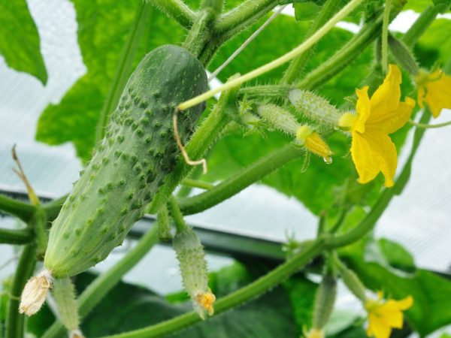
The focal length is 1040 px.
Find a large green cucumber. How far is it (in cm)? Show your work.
Pixel: (128, 162)
Endpoints: (60, 277), (189, 54)
Size in the image = √((189 − 60)² + (277 − 54)²) = 258 px
Actual size ≈ 10.5 cm
Depth = focal length × actual size ÷ size in the image = 1040 × 10.5 ÷ 258 = 42.3 cm
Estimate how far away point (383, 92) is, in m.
0.41
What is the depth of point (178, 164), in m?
0.44
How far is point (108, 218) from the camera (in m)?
0.41
